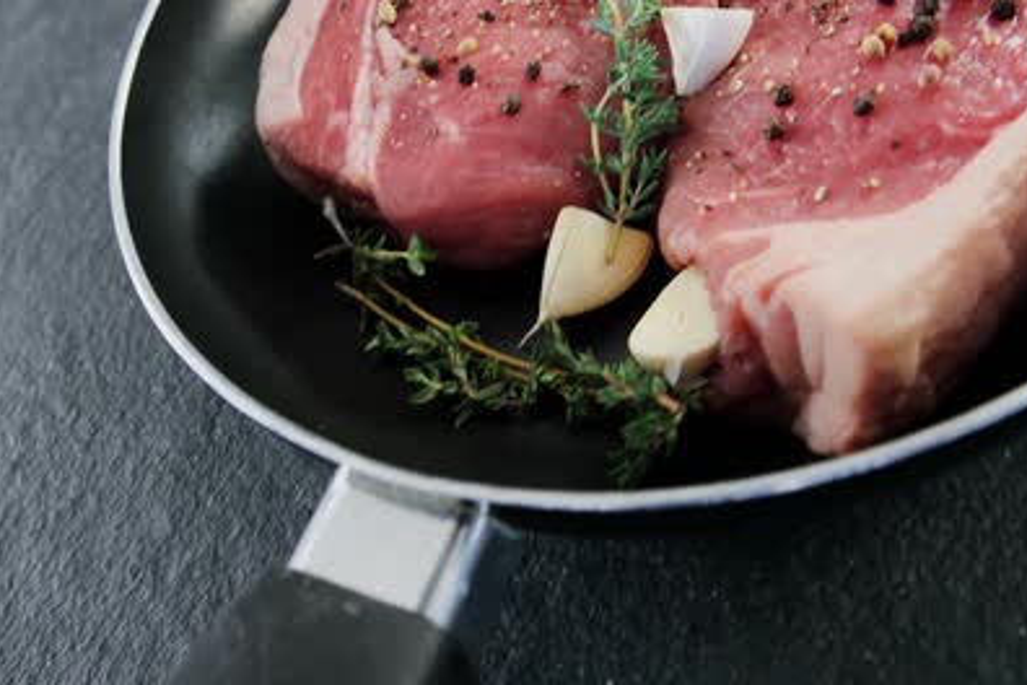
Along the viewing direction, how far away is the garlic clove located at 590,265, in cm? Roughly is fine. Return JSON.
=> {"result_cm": 39}
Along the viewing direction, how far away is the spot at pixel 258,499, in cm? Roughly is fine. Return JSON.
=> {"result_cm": 42}
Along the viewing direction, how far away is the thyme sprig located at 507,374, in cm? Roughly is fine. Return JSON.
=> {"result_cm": 39}
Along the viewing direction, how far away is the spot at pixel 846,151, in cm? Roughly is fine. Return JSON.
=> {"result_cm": 37}
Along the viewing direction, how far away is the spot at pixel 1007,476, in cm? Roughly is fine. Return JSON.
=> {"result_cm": 38}
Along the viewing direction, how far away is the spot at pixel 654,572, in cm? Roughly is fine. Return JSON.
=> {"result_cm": 38}
